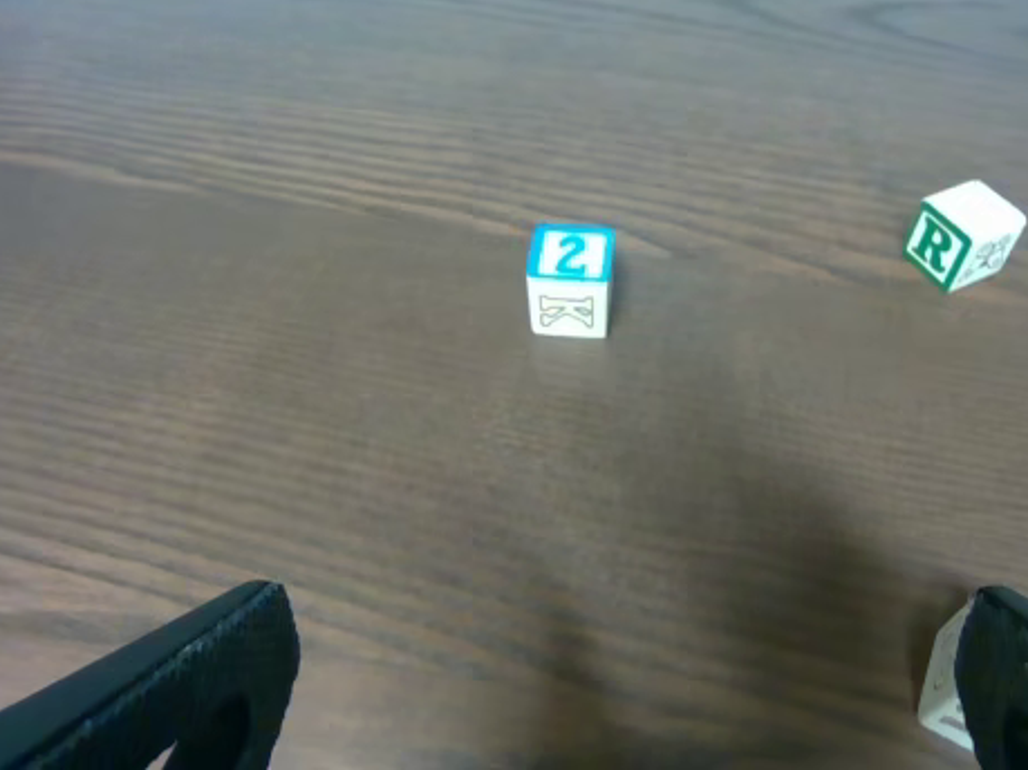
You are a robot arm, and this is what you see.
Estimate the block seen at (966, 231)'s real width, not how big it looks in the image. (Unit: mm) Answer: 44 millimeters, roughly.
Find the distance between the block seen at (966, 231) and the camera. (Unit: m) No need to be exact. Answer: Estimated at 0.28 meters.
